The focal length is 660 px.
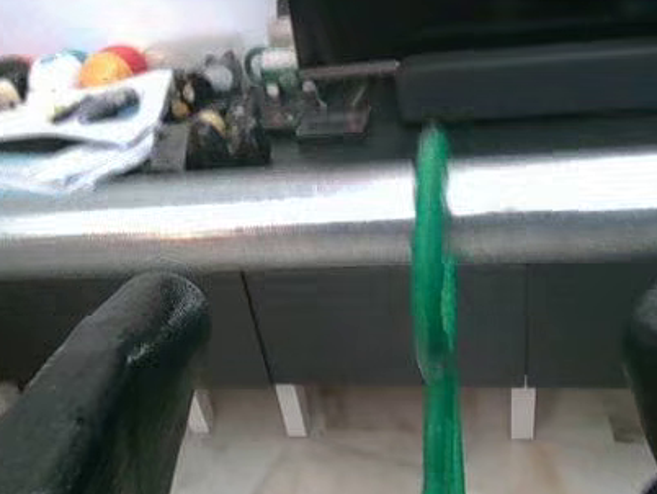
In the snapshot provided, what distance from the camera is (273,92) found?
108.5 cm

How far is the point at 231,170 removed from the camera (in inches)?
33.64

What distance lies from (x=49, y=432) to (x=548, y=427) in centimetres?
113.9

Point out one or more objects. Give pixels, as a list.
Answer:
- green hanger (430, 437)

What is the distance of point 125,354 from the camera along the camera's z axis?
75 mm

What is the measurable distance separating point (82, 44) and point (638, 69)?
0.91m

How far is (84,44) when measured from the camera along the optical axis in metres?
1.20

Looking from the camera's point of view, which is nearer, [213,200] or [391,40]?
[213,200]

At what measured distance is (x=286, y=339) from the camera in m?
0.93

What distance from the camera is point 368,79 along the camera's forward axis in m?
0.99

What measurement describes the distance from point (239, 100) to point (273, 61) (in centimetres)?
9.0

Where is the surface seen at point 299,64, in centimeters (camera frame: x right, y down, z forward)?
(-4.0, -26.4, 98.6)

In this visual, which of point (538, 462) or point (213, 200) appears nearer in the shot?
point (213, 200)

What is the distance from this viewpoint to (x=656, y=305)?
90 millimetres

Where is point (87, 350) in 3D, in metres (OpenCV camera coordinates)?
(-0.027, 0.012, 0.075)

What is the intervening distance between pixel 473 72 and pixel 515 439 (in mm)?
612

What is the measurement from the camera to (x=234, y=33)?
1.14 metres
